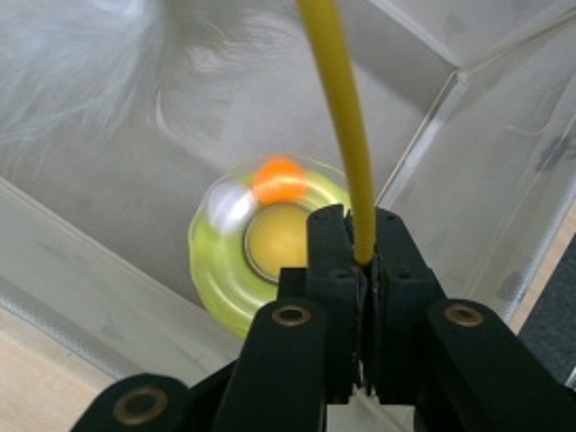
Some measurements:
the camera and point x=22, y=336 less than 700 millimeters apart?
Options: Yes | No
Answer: Yes
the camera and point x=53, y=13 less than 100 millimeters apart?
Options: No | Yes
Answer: No
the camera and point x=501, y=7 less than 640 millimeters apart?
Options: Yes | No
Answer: Yes
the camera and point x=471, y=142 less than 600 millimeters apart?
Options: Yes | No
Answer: Yes
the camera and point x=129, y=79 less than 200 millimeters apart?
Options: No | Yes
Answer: No
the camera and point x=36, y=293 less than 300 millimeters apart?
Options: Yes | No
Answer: Yes
